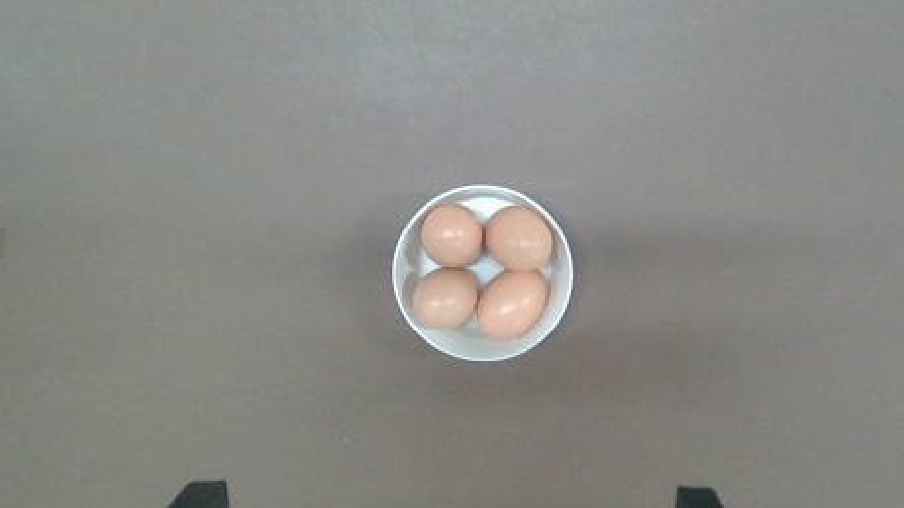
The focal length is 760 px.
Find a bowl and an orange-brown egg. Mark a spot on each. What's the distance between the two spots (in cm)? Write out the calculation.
Bowl: at (467, 344), depth ≈ 51.8 cm
Orange-brown egg: at (450, 228), depth ≈ 49.3 cm
Offset in the image plane ≈ 7.9 cm
Depth offset = 51.8 − 49.3 = 2.5 cm
Distance = √(offset in the image plane² + depth offset²) = √(7.9² + 2.5²) = 8.3 cm
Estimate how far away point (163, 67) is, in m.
0.530
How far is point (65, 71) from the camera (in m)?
0.531
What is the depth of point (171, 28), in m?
0.525
